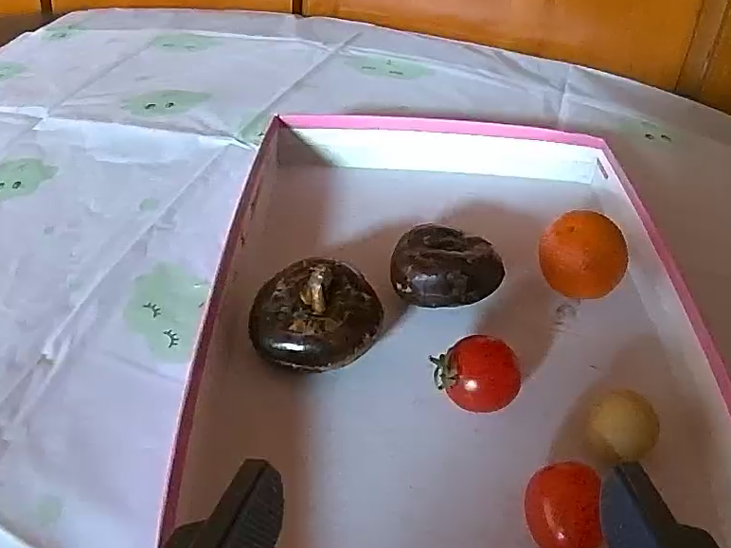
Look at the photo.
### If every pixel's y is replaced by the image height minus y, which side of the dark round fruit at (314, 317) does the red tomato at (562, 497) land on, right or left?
right

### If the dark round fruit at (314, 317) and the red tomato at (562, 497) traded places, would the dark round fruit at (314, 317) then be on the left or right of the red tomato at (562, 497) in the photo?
right

